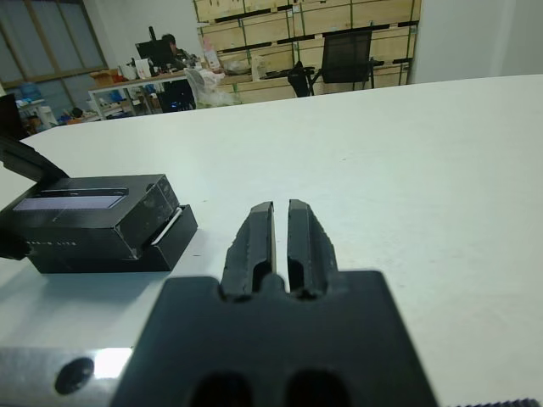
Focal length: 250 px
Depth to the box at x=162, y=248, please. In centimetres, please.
15.1
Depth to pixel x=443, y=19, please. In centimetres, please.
183.7
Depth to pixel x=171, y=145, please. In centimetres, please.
40.4
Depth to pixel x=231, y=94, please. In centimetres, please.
238.7
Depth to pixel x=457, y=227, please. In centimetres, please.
15.5
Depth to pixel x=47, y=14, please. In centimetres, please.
313.8
